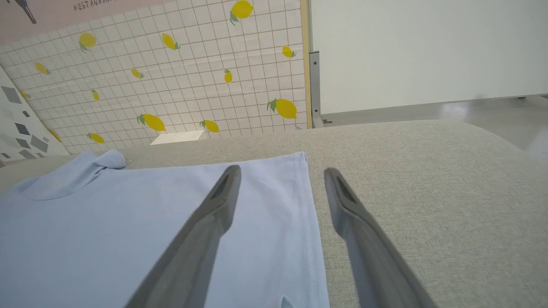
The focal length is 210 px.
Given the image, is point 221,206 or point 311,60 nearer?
point 221,206

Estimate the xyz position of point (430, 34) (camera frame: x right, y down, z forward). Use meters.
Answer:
(0.627, -0.480, 0.829)

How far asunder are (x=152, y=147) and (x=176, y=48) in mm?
519

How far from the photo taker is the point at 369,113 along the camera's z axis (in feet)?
3.421

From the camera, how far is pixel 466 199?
212mm

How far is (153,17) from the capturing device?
0.699 metres

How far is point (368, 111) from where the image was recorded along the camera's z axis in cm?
104.0

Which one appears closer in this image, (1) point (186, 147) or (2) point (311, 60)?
(1) point (186, 147)

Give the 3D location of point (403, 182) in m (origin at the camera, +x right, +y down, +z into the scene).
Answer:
(0.147, 0.034, 0.241)

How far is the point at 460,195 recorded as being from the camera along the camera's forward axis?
0.217m

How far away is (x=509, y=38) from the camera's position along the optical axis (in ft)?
2.668

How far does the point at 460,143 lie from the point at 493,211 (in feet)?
0.442

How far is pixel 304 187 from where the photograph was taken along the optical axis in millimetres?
252

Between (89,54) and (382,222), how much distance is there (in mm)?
1091

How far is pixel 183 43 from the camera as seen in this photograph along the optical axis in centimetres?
74.4

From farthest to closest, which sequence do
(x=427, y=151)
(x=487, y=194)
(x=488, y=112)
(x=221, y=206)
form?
(x=488, y=112) > (x=427, y=151) > (x=487, y=194) > (x=221, y=206)

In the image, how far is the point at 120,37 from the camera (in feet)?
2.424

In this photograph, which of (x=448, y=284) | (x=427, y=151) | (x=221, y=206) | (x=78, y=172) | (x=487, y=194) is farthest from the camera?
(x=78, y=172)

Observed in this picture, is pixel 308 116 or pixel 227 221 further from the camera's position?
pixel 308 116

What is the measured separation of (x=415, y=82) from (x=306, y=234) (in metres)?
1.038

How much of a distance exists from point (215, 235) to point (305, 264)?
12.6 centimetres

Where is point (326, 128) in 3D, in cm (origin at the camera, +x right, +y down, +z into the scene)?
(9.7, -4.6, 39.3)

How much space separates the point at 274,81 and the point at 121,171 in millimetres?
608
